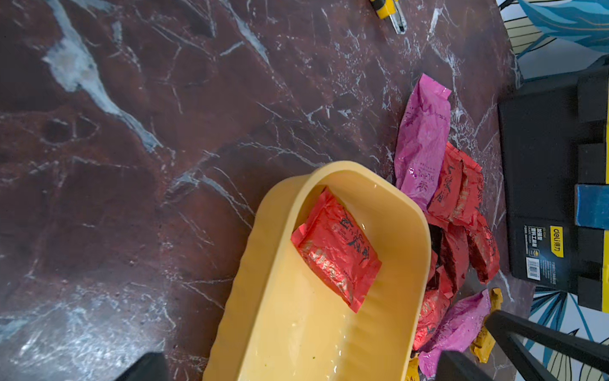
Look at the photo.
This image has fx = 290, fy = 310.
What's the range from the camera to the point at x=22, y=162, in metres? 0.143 metres.
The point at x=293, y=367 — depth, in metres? 0.246 metres.
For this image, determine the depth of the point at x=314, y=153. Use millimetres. 258 millimetres.
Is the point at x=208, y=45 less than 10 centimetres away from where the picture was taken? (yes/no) No.
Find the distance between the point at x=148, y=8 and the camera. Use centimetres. 17.5 centimetres.
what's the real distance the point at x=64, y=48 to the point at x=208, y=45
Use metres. 0.080 metres.
